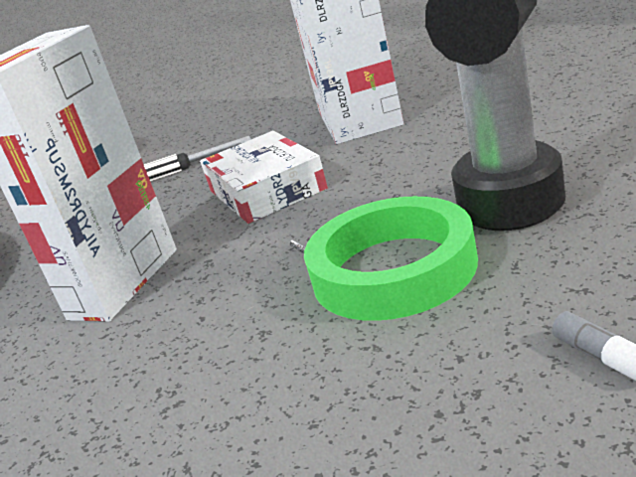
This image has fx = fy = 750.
Relative to the camera, the screwdriver at pixel 185,161 sits at a depth of 27.5 in.
The box at pixel 78,175 and the battery at pixel 596,343 differ in depth, and the closer of them is the battery.
The segment joining the screwdriver at pixel 185,161 and the battery at pixel 596,343 has a length of 17.7 in.
Relative to the camera, point 412,166 sits at a depth of 23.2 in.
From the camera's viewpoint, the closer of point 66,292 and point 339,28 is point 66,292.
In this image, the depth of point 471,61 is roughly 16.7 in.
